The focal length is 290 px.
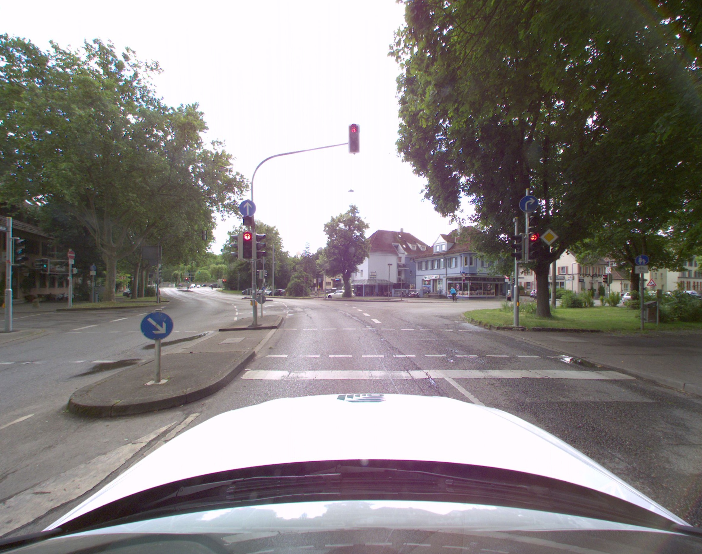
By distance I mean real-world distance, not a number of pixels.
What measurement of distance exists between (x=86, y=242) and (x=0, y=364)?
93.4 ft

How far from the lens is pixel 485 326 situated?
439 inches

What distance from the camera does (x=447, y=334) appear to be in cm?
907

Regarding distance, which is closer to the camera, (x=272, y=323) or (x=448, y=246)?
(x=272, y=323)

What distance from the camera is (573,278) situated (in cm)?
4941

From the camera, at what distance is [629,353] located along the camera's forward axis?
253 inches

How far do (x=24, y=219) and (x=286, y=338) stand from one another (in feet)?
121

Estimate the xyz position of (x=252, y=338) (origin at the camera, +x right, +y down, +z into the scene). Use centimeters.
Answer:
(-283, 175, 829)

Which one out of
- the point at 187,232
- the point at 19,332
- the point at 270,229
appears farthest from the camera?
the point at 270,229

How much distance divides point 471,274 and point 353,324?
36.1m

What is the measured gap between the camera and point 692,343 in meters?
7.97

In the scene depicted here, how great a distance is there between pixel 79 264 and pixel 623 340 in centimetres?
3913

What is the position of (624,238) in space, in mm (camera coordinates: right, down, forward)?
(18962, -2622, 19638)

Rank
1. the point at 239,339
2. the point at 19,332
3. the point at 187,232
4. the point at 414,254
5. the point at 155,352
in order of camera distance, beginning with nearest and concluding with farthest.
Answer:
the point at 155,352
the point at 239,339
the point at 19,332
the point at 187,232
the point at 414,254

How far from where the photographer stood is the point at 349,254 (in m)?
37.1

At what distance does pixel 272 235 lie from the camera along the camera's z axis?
7167 centimetres

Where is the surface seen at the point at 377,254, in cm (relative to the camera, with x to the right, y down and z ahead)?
(533, -444, 5738)

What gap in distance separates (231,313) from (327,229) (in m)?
24.0

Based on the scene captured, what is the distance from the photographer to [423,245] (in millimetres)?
63156

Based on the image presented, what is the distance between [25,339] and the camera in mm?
9004

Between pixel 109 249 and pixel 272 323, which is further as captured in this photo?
pixel 109 249

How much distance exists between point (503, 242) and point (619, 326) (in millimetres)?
5611

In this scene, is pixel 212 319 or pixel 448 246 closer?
pixel 212 319
